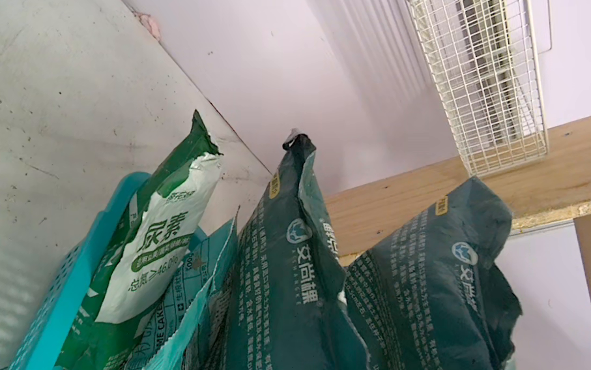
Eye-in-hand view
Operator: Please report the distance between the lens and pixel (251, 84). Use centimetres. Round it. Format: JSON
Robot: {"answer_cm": 66}
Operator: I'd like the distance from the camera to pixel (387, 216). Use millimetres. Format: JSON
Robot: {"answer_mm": 586}
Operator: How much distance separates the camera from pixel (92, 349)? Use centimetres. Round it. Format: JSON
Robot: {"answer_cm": 28}
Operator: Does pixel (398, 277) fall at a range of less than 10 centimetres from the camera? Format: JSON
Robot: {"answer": false}
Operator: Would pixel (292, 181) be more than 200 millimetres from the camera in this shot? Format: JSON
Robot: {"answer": true}
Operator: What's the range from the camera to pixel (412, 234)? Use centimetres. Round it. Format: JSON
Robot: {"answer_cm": 32}
